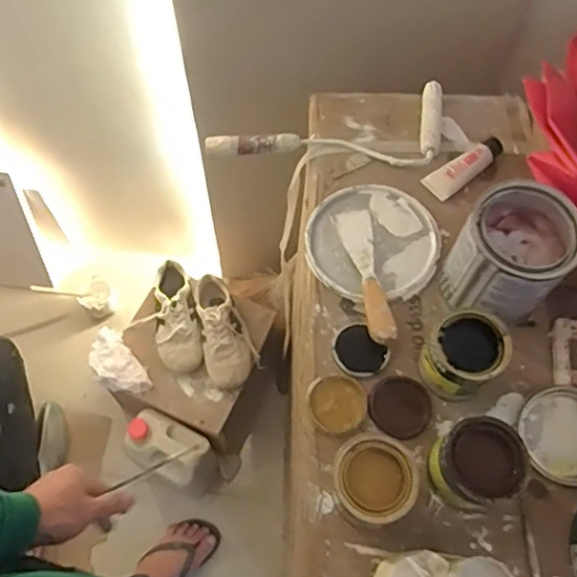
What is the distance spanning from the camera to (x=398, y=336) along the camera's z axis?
0.652m

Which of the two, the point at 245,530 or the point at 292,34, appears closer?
the point at 292,34

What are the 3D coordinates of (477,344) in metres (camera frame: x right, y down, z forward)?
(0.180, 0.053, 0.575)

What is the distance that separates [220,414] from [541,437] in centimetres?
77.5

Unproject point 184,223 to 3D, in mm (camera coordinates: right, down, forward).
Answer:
(-281, -178, 1597)

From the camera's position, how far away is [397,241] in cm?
69.0

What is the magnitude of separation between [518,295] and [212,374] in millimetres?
816

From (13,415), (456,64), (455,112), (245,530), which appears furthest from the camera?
(245,530)

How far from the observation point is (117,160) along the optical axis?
1.444m

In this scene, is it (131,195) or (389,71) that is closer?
(389,71)

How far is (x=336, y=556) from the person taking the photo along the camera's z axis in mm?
561

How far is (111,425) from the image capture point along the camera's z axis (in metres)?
1.457

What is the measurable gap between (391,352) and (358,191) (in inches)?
8.02

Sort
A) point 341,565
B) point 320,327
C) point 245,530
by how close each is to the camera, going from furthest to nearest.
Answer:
point 245,530 → point 320,327 → point 341,565

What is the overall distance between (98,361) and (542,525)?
981 mm

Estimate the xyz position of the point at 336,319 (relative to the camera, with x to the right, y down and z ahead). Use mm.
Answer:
(53, 34, 656)

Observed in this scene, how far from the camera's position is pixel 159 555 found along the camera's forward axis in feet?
4.304

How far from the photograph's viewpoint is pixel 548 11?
80.6cm

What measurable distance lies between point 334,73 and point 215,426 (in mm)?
740

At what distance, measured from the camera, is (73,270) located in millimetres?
1590

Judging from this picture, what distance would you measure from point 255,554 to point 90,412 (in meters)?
0.536

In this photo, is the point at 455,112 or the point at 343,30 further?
the point at 343,30

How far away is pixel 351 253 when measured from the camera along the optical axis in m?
0.678
